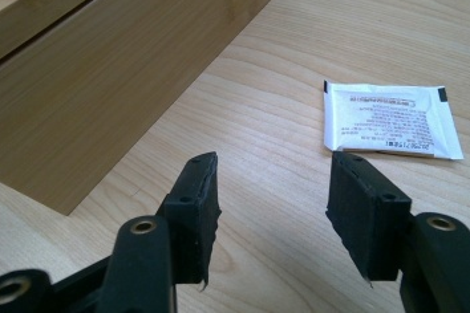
The maximum extent of the small white packet is roughly sixty-seven millimetres.
From where the picture was taken, the small white packet is about one hundred fifty-five millimetres away.
